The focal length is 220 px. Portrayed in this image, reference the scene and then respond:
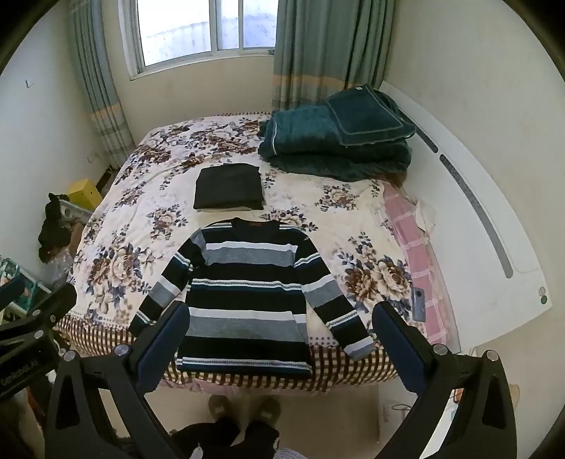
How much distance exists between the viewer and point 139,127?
1524 millimetres

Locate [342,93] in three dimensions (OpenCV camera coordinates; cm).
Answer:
(33.9, -87.4, 106.6)

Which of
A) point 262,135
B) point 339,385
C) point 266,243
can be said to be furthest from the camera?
point 262,135

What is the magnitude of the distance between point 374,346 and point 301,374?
0.27m

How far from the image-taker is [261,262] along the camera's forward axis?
815 mm

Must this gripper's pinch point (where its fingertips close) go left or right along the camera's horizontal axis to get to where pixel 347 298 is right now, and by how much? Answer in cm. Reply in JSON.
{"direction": "right", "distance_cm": 21.8}

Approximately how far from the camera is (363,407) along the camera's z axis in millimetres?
921

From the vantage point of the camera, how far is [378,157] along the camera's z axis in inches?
36.81

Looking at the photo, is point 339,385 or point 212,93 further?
point 212,93

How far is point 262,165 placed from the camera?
3.635 ft

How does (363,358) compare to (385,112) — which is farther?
(385,112)

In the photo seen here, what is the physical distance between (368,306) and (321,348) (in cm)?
23.0

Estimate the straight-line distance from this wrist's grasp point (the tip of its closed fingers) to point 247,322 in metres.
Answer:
0.62

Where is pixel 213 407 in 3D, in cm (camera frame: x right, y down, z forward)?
(-37.9, 87.9, 85.1)

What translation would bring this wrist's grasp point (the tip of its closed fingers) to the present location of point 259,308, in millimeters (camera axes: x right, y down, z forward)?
(-94, 203, 594)

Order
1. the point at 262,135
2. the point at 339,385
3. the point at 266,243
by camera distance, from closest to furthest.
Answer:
the point at 339,385, the point at 266,243, the point at 262,135

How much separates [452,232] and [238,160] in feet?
3.78

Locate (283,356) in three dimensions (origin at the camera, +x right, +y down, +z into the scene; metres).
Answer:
(-0.010, 0.385, 0.641)

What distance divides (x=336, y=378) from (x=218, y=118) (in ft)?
5.52

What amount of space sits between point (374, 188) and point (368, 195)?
0.238 feet

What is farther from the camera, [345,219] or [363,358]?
[345,219]

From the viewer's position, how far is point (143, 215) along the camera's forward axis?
89.3 cm

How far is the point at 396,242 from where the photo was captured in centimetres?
88.2

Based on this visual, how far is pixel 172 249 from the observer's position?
809 mm

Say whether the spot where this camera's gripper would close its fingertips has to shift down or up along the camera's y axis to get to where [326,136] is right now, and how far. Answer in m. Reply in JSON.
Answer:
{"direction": "up", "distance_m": 0.518}

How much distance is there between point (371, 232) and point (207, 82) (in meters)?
1.61

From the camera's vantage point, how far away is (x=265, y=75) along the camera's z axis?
51.30 inches
